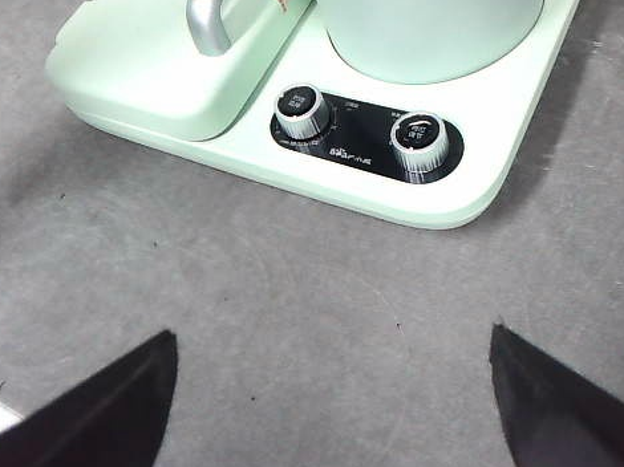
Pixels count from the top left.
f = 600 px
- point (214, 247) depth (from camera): 45 centimetres.
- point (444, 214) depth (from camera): 35 centimetres.
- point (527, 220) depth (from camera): 39 centimetres.
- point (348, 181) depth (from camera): 38 centimetres.
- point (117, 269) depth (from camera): 46 centimetres.
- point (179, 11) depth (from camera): 44 centimetres.
